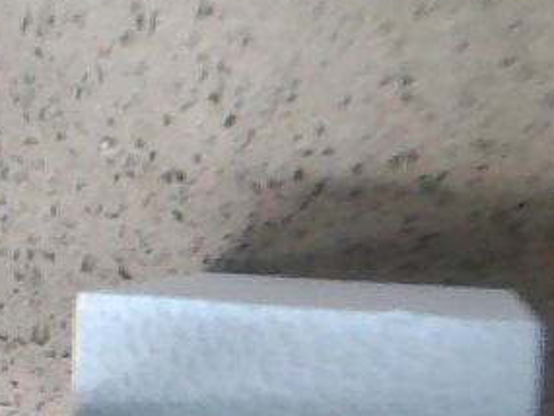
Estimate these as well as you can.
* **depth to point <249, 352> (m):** 0.120
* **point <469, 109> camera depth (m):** 0.176
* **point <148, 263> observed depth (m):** 0.187
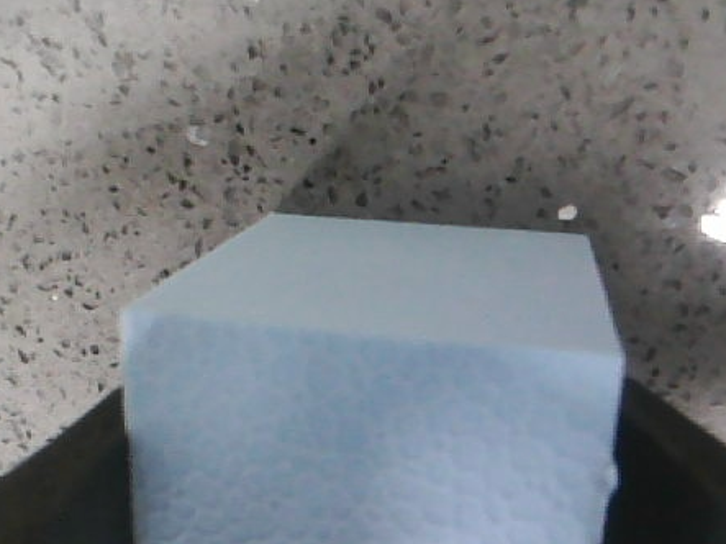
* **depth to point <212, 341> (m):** 0.093
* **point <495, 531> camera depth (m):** 0.095
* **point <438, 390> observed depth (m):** 0.091
